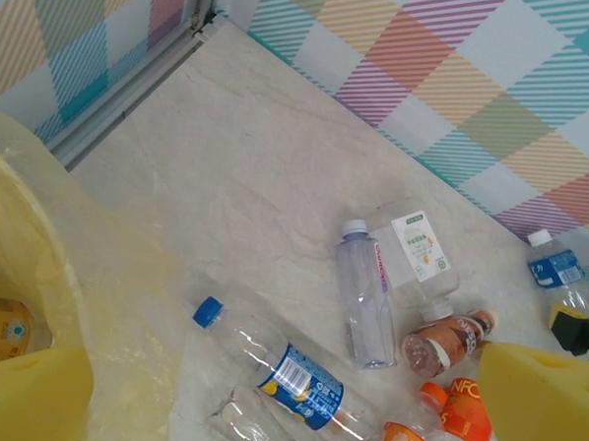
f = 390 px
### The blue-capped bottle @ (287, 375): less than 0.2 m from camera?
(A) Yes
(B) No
B

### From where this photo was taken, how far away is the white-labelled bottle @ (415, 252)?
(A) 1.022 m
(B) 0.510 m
B

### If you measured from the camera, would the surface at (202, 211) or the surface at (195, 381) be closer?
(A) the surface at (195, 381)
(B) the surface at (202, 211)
A

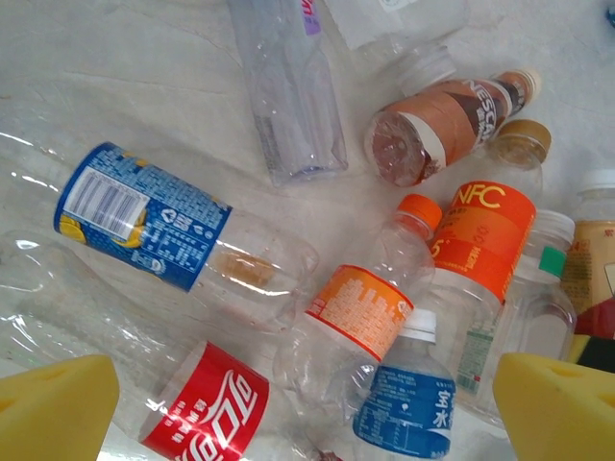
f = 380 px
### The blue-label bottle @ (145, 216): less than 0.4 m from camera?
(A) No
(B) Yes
B

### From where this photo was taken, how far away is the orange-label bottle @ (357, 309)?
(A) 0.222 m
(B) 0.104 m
A

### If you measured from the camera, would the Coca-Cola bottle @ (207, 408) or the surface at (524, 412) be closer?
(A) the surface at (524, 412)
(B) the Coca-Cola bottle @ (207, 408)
A

